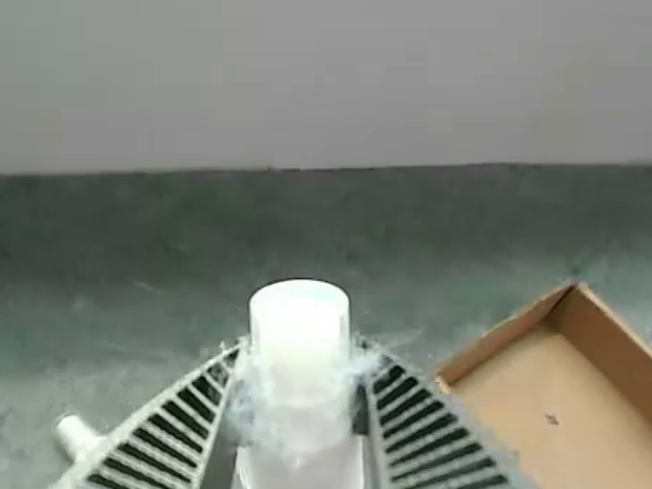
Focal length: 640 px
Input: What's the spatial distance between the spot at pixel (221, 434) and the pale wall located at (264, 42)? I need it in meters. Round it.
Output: I get 0.36m.
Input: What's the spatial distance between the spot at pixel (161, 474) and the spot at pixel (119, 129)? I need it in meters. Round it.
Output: I get 0.39m.
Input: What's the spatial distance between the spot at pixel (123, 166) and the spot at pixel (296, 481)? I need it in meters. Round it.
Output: I get 0.39m.
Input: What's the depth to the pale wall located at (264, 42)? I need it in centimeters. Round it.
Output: Estimated at 43cm.
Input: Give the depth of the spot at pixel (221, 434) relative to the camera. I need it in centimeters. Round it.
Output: Close to 11cm.
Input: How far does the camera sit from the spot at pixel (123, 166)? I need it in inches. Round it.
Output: Roughly 19in.
